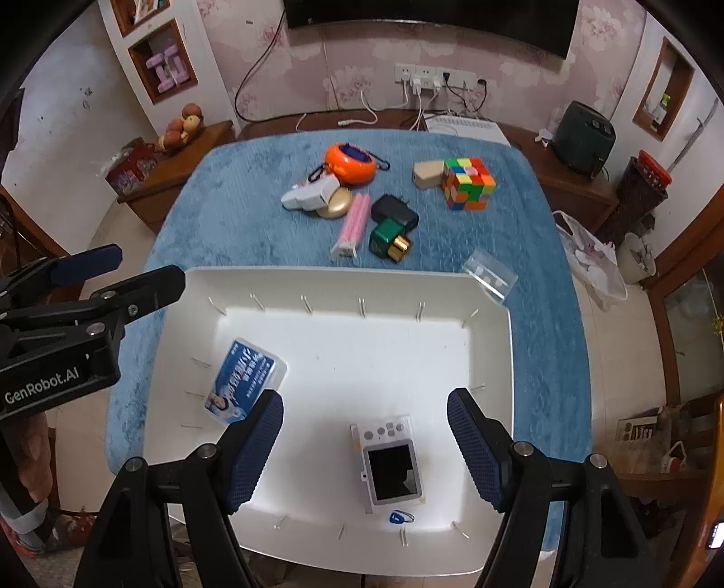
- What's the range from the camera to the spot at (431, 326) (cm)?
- 29.1cm.
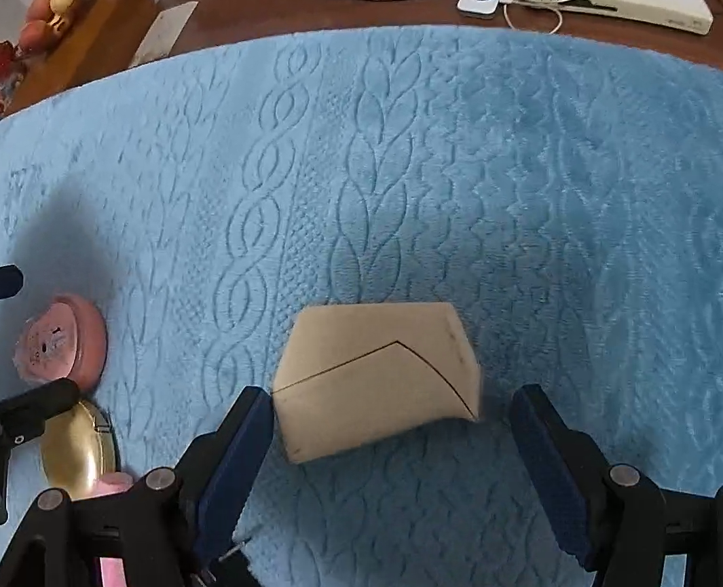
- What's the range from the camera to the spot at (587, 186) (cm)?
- 12.7cm.
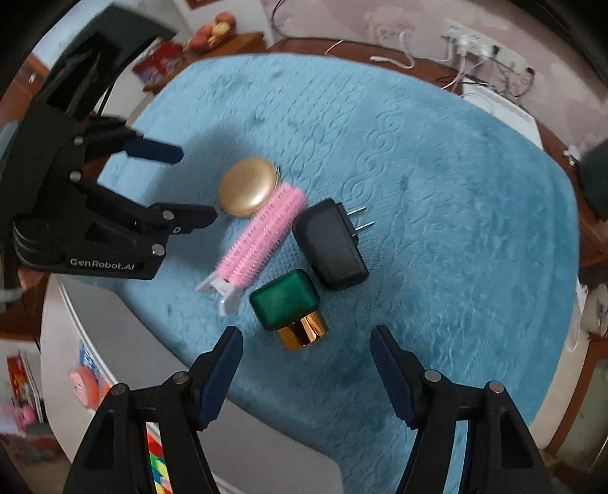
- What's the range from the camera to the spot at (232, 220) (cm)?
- 18.3cm.
